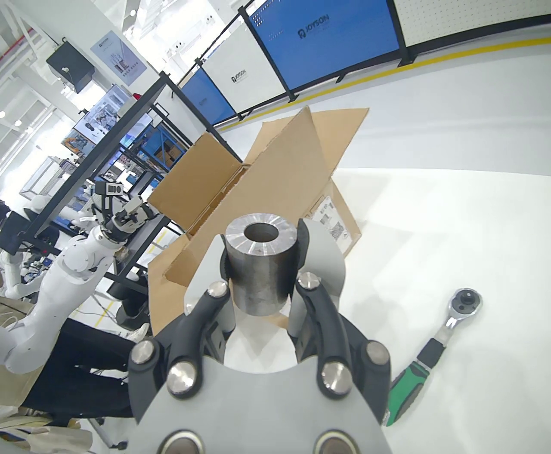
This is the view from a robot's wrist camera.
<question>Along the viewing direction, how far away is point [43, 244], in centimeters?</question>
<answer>approx. 66.1cm</answer>
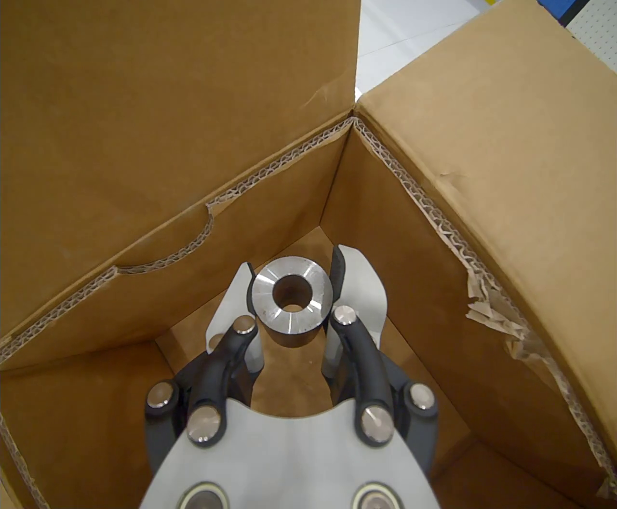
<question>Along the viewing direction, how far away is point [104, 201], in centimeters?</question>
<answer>approx. 9.0cm</answer>
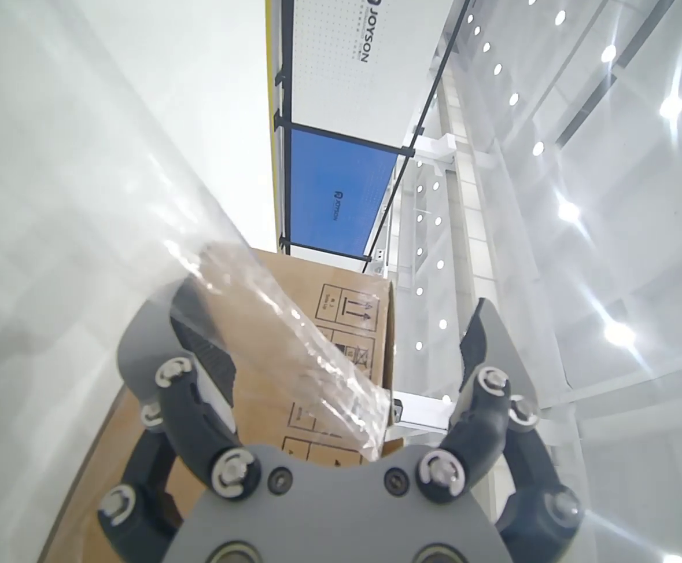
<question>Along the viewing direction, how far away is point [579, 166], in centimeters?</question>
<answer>approx. 497.8cm</answer>
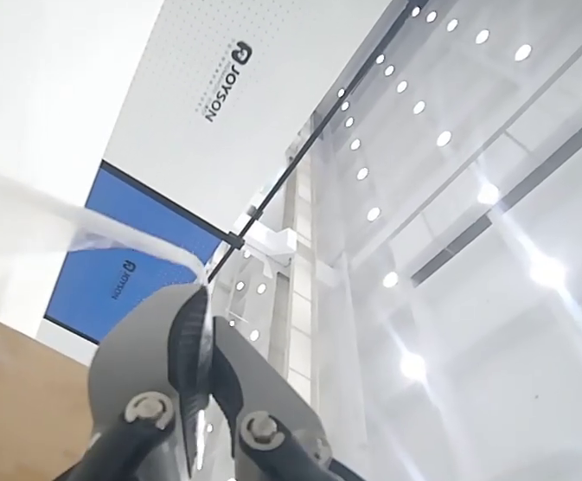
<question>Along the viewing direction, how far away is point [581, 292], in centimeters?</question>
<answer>approx. 537.2cm</answer>
